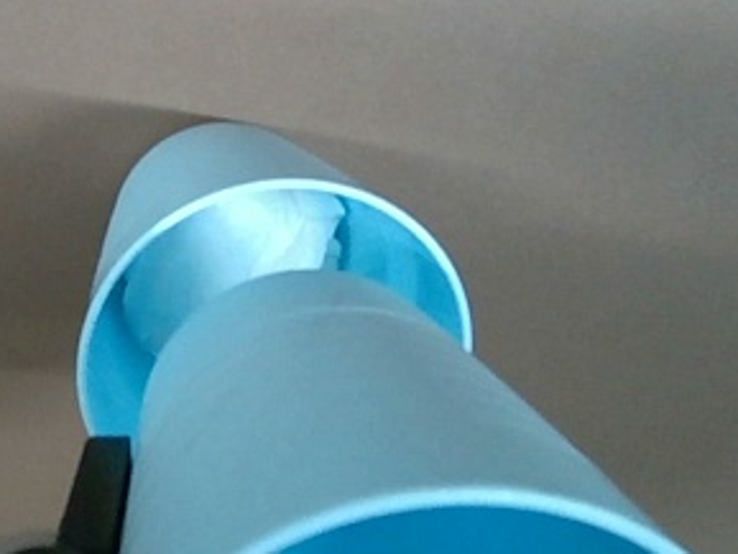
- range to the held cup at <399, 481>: 11.2cm
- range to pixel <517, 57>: 26.4cm
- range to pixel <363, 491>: 10.9cm
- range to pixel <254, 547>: 10.5cm
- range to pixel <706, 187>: 29.5cm
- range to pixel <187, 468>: 12.7cm
